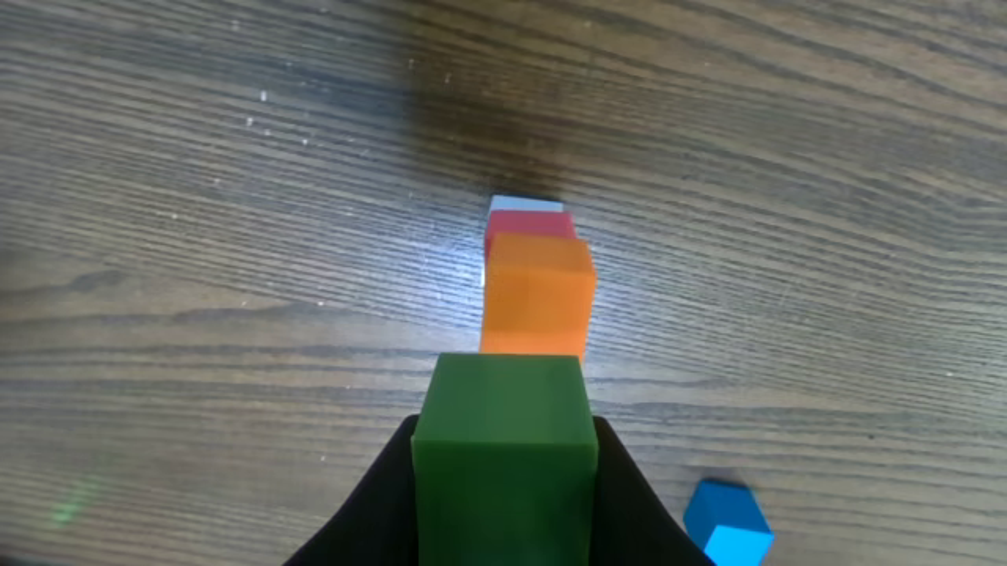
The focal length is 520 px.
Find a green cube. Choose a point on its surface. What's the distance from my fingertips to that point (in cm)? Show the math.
Where the fingertips would meet: at (502, 446), depth ~ 9.9 cm
Green cube: at (505, 441), depth ~ 7.4 cm
Forward = object depth - fingertip depth = 7.4 - 9.9 = -2.5 cm
Right of the fingertips ~ 0.0 cm
Down from the fingertips ~ -0.9 cm
Total distance = sqrt(forward**2 + right**2 + down**2) = sqrt((-2.5)**2 + 0.0**2 + (-0.9)**2) = 2.7 cm
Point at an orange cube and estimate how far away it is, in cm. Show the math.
Position in the image: (540, 268)
Edge pixels: (484, 291), (593, 300)
Size in pixels = sqrt((593 - 484)**2 + (300 - 291)**2) = 109 px
Actual size ~ 2.6 cm
Distance from the camera = focal length * actual size / size in pixels = 520 * 2.6 / 109 = 12.4 cm
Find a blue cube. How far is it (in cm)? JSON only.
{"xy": [729, 529], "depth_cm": 21.8}
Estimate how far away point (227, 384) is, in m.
0.231
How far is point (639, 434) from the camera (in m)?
0.231
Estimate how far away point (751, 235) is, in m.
0.193
